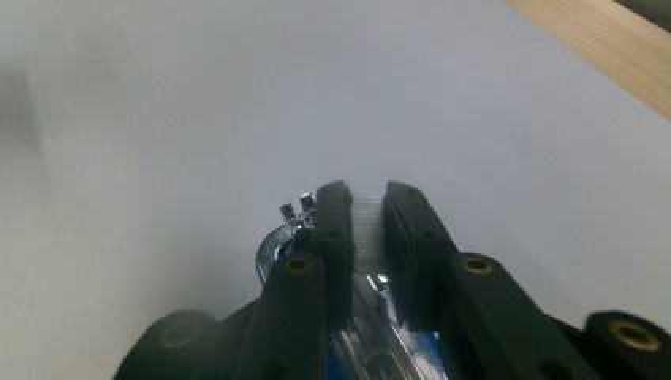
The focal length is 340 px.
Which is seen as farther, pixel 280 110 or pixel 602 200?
pixel 280 110

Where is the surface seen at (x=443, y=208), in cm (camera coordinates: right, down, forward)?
(5.7, 0.9, 17.7)

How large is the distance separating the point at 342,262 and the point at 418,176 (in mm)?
123

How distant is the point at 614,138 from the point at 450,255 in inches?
7.08

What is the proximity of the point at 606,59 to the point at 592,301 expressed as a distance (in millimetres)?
195

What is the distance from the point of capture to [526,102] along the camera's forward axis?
20.7 cm

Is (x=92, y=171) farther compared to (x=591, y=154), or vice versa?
(x=92, y=171)

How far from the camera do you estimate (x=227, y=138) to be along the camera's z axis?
212 millimetres

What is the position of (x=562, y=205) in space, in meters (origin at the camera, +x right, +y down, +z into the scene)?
(0.116, 0.007, 0.173)

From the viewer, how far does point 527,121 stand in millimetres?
200

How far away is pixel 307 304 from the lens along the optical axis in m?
0.060

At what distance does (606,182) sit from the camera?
0.177m

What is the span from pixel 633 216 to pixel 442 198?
9.1 centimetres

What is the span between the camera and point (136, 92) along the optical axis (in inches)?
9.40

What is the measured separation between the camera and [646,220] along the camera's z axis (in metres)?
0.165

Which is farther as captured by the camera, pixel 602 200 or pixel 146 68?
pixel 146 68

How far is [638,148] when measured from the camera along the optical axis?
185 mm

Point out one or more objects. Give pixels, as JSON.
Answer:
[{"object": "stapler", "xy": [348, 315]}]
